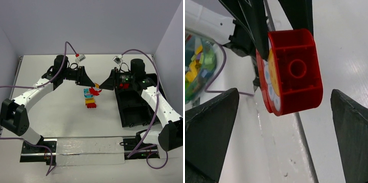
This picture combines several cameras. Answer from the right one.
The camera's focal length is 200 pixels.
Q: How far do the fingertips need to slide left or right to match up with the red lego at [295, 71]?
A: 0.3 inches right.
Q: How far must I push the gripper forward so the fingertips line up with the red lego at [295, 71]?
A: 0.2 inches.
